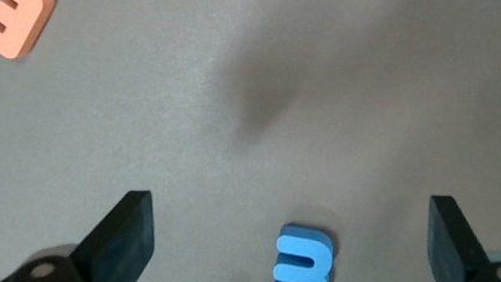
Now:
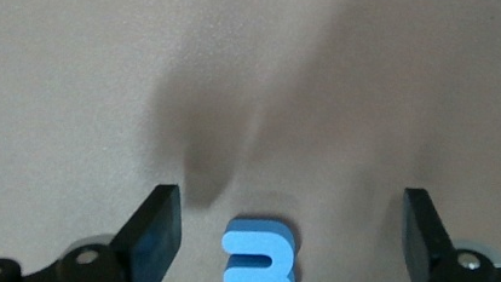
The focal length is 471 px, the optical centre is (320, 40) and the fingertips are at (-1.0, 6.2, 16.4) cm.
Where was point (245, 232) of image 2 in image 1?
[295, 238]
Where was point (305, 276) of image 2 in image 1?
[338, 277]
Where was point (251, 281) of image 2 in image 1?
[294, 276]
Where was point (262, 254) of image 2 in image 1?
[307, 257]
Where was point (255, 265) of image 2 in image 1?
[300, 264]
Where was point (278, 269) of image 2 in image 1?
[318, 270]
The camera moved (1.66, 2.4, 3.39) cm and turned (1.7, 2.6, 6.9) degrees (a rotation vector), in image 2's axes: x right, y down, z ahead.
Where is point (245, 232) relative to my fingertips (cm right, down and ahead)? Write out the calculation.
Same point in image 1: (295, 238)
Lens distortion: small
Corrected for the turn = (295, 238) rotated by (-1.7, -2.6, -6.9) degrees = (298, 258)
Disparity in x = 298 − 245 = 53 px
Pixels from centre = 298 − 320 = -22 px
Depth = (focal length × move right − pixels from centre × move ahead) / disparity = (471 × 1.66 − (-22) × 3.39) / 53 = (781.86 − (-74.58)) / 53 = 856.44 / 53 = 16.2 cm
Right of the camera = (x − centre x) × depth / focal length = (245 − 320) × 16.2 / 471 = -2.6 cm
Down from the camera = (y − centre y) × depth / focal length = (232 − 40) × 16.2 / 471 = 6.6 cm
From the fingertips = (right, down, depth) − fingertips = (-2.6, 6.6, 16.2) − (-1.0, 6.2, 16.4) = (-1.6, 0.4, -0.2) cm
Would closing now pinch that exact spot? yes
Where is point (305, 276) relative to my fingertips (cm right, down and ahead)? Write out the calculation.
Same point in image 1: (338, 277)
Lens distortion: small
Corrected for the turn = (338, 277) rotated by (-1.7, -2.6, -6.9) degrees = (346, 292)
Disparity in x = 346 − 305 = 41 px
Pixels from centre = 346 − 320 = 26 px
Depth = (focal length × move right − pixels from centre × move ahead) / disparity = (471 × 1.66 − 26 × 3.39) / 41 = (781.86 − 88.14) / 41 = 693.72 / 41 = 16.9 cm
Right of the camera = (x − centre x) × depth / focal length = (305 − 320) × 16.9 / 471 = -0.5 cm
Down from the camera = (y − centre y) × depth / focal length = (276 − 40) × 16.9 / 471 = 8.5 cm
From the fingertips = (right, down, depth) − fingertips = (-0.5, 8.5, 16.9) − (-1.0, 6.2, 16.4) = (0.5, 2.3, 0.5) cm
Would closing now pinch that exact spot? no
